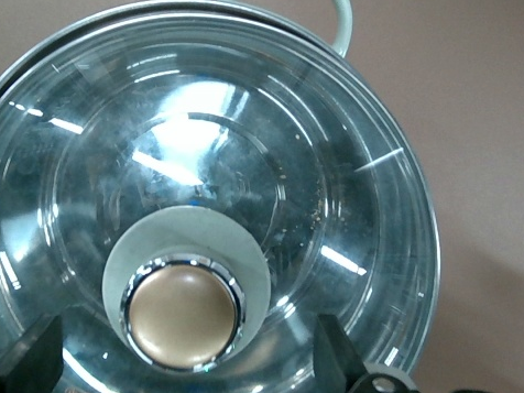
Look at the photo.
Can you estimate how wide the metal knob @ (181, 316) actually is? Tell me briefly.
Probably around 3.8 cm.
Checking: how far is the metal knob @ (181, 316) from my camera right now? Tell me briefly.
15.2 cm or so.
